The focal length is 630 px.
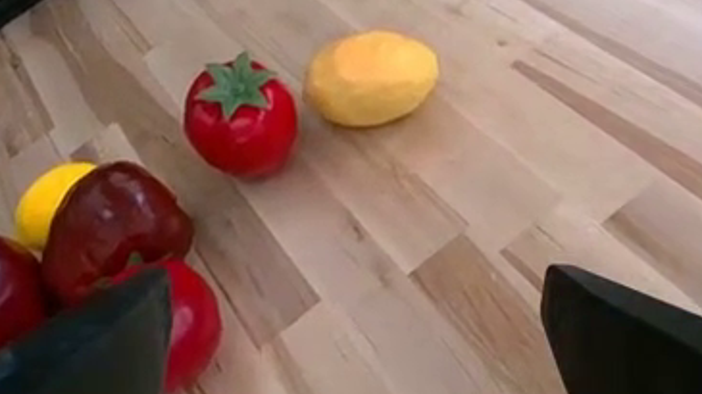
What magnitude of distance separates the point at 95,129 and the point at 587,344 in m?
0.45

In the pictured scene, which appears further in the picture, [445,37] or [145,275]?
[445,37]

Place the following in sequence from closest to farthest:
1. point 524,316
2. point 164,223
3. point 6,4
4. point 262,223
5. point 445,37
point 524,316
point 164,223
point 262,223
point 445,37
point 6,4

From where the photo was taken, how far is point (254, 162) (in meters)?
0.37

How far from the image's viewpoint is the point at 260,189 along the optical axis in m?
0.40

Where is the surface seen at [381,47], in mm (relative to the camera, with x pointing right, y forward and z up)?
(17, 361, 87)

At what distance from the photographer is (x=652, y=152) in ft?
1.12

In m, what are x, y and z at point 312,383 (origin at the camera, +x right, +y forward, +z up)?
(-0.020, 0.322, -0.096)

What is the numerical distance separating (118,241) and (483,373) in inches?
7.87

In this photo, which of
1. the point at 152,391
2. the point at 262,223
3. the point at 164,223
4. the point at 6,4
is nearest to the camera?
the point at 152,391

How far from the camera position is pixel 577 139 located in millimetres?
356

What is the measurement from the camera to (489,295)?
323 mm

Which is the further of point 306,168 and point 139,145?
point 139,145

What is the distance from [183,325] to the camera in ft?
0.98

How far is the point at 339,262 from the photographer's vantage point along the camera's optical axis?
1.165ft

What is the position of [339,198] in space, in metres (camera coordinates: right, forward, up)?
(-0.007, 0.377, -0.001)

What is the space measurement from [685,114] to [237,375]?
11.01 inches

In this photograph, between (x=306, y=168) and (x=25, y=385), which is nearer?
(x=25, y=385)

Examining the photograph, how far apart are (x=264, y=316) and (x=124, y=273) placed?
0.263 feet

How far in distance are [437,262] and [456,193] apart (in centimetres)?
4.4

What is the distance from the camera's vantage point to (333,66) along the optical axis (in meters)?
0.36

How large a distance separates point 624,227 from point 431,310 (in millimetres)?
105

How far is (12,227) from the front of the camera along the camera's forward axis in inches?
17.28
